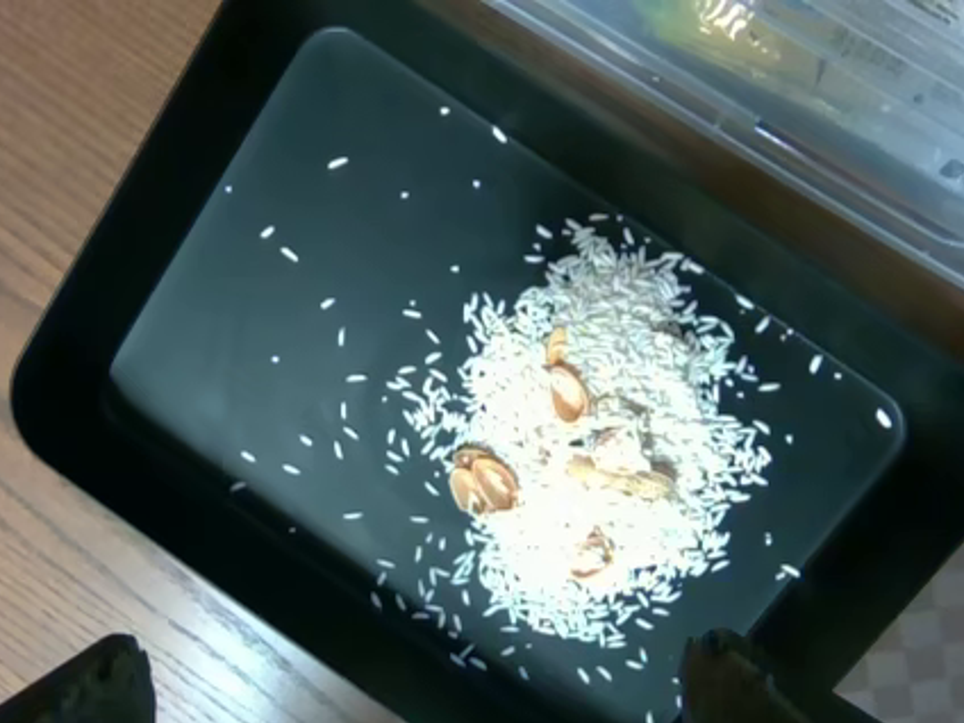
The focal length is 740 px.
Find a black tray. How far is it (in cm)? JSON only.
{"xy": [144, 430], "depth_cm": 28.4}
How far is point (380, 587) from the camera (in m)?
0.278
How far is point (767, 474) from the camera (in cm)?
25.5
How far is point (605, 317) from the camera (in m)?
0.254
